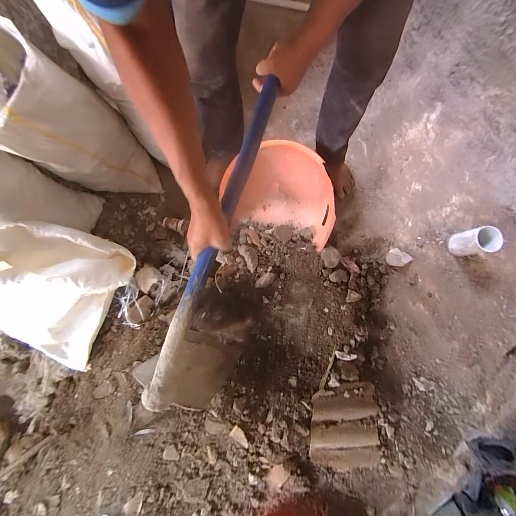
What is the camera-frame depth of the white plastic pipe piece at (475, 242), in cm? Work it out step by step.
Opposite edges: (447, 245), (503, 238)
True size across the line of sight: about 20.5 cm
Size in the image = sqrt((503 - 447)^2 + (245 - 238)^2) = 56 px
Focal length: about 250 px
Distance = focal length * true size / size in the image = 250 * 20.5 / 56 = 91.5 cm
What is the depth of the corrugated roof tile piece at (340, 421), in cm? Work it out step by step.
Opposite edges: (343, 383), (343, 472)
True size across the line of sight: about 28.2 cm
Size in the image = 472 - 383 = 89 px
Distance = focal length * true size / size in the image = 250 * 28.2 / 89 = 79.2 cm
